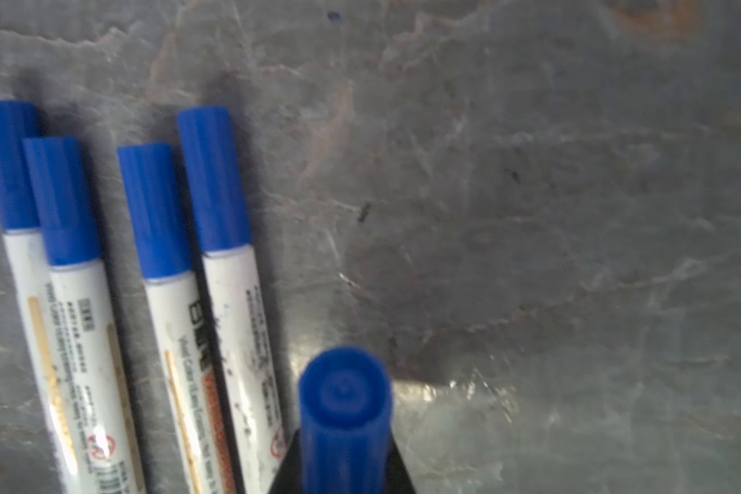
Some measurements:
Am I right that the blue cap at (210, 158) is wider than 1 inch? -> No
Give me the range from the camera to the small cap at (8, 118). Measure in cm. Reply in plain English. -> The distance between the lens and the small cap at (8, 118) is 10.4 centimetres.
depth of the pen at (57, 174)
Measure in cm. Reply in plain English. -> Relative to the camera, the pen at (57, 174) sits at a depth of 10.5 centimetres.
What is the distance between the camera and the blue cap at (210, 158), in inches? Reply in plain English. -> Measured from the camera, the blue cap at (210, 158) is 3.7 inches away.
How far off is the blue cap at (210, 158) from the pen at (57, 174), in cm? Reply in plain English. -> A string stretched from the pen at (57, 174) to the blue cap at (210, 158) would measure 4.7 centimetres.
